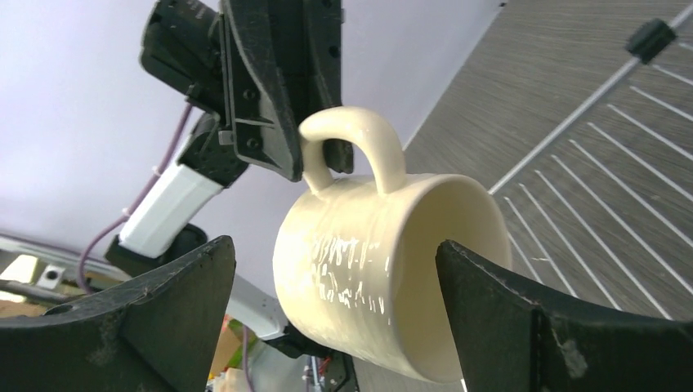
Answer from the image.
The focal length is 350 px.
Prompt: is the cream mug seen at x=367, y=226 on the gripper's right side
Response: yes

